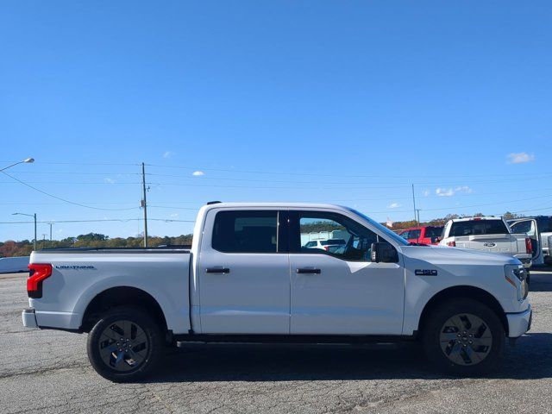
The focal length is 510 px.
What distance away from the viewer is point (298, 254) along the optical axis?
5.78m

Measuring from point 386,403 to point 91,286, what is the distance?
340cm

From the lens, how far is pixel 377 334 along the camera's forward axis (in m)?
5.68

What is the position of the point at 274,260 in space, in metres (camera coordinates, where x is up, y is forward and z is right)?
(-0.59, 5.73, -0.01)

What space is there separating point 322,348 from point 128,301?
2.63 meters

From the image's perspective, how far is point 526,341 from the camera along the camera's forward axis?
24.1ft

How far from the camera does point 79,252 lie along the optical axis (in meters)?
5.95

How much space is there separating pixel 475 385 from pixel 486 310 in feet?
2.67

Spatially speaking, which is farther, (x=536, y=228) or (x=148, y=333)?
(x=536, y=228)

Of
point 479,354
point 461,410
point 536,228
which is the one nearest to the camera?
point 461,410

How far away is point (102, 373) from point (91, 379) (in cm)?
30

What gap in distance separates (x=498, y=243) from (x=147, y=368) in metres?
10.4

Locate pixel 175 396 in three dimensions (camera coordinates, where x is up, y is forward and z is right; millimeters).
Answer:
(-1940, 5246, -1030)

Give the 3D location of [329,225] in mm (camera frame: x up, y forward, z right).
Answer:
(-222, 6129, 635)

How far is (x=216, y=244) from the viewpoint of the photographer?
587 centimetres

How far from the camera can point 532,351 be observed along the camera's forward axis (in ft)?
22.3

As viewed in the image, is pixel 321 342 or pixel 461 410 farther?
pixel 321 342

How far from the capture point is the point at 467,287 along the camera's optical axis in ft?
19.0

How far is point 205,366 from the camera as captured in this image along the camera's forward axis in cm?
638

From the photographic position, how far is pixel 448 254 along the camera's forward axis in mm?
5824

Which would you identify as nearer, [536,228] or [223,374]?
[223,374]

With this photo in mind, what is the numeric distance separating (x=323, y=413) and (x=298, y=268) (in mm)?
1572

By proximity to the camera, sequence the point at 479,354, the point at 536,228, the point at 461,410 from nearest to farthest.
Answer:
1. the point at 461,410
2. the point at 479,354
3. the point at 536,228
